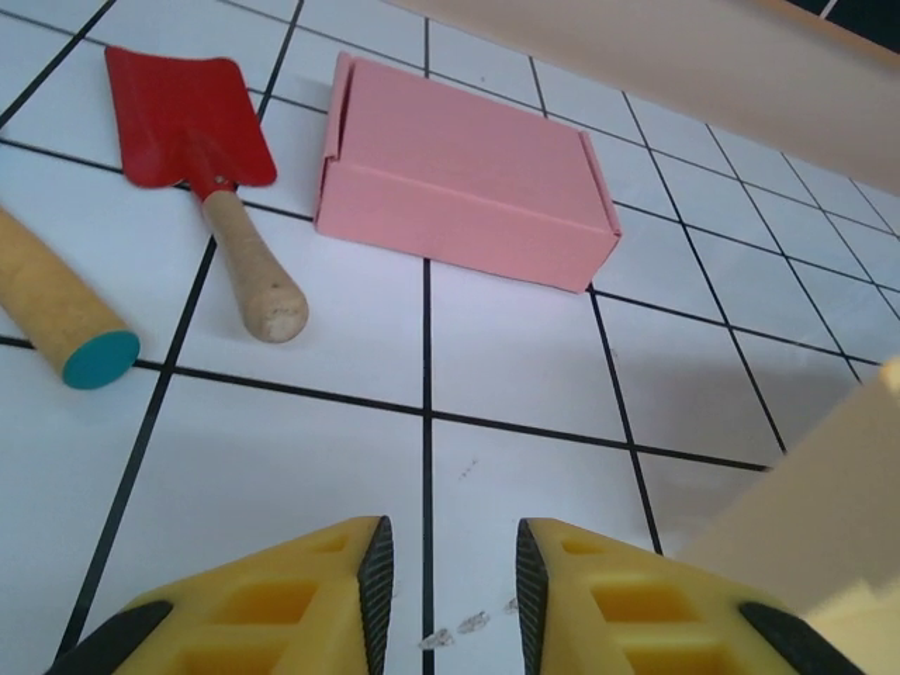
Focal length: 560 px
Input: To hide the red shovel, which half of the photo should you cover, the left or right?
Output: left
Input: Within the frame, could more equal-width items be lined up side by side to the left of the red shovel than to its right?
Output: no
